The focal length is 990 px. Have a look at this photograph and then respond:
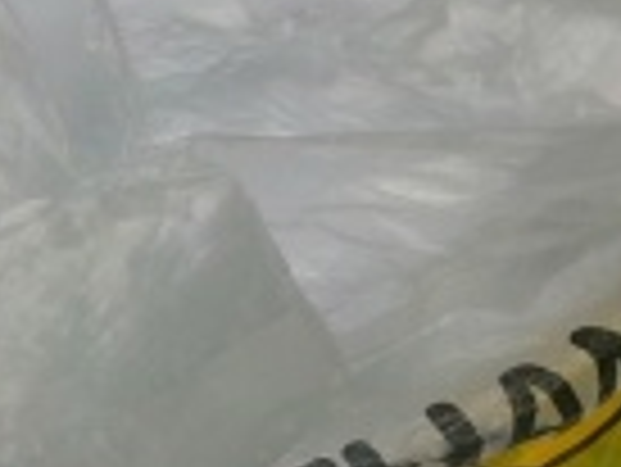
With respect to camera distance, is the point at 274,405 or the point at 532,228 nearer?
the point at 274,405

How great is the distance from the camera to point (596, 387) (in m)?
0.20

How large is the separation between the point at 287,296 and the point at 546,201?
0.08 metres

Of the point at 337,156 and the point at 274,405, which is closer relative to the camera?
the point at 274,405

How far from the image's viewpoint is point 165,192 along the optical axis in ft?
0.55

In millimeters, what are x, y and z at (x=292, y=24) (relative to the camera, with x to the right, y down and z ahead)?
(-7, -72, 343)

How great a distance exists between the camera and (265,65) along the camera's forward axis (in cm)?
33.9

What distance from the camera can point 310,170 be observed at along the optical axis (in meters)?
0.18

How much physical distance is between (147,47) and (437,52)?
9.9 centimetres

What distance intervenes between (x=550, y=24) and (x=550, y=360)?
0.540 ft

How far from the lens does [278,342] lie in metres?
0.14

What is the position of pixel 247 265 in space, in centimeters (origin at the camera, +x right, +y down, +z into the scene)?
(-1.0, 0.5, 15.3)

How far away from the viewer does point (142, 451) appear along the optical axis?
153mm

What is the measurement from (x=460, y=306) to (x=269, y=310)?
0.06 m

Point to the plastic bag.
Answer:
[305,283]

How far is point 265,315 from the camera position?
0.14 metres

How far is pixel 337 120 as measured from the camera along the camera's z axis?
1.067ft

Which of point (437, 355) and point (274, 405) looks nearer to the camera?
point (274, 405)
